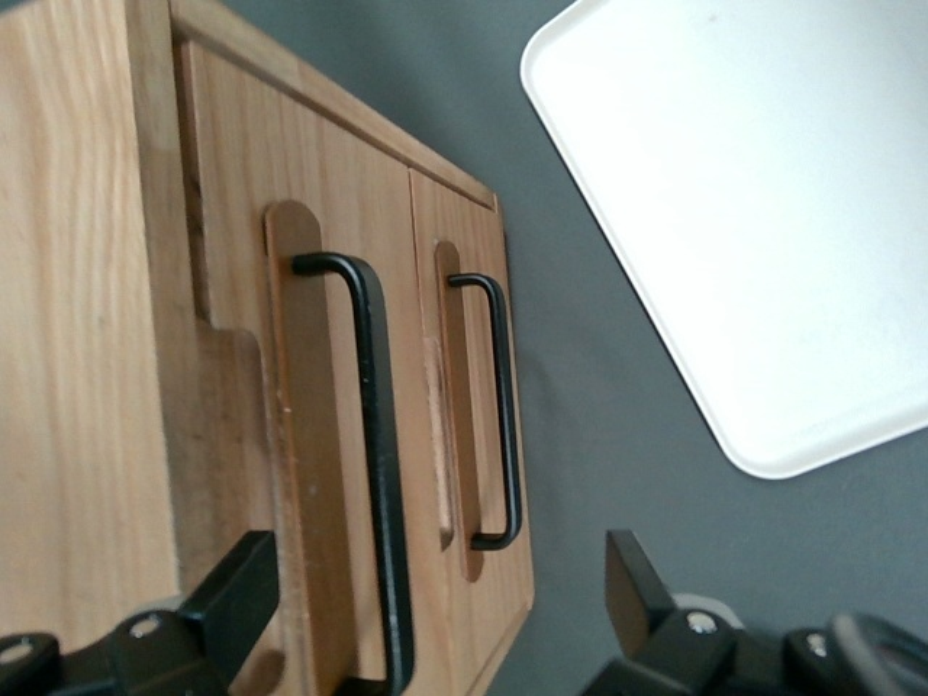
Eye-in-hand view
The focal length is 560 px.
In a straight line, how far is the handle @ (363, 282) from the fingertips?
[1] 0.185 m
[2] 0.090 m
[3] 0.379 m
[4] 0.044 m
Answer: 2
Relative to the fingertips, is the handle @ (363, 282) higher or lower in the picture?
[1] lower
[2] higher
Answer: 2
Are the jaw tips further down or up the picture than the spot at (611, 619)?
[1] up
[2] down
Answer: 1
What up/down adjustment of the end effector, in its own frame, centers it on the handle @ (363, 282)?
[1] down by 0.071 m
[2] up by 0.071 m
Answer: 2
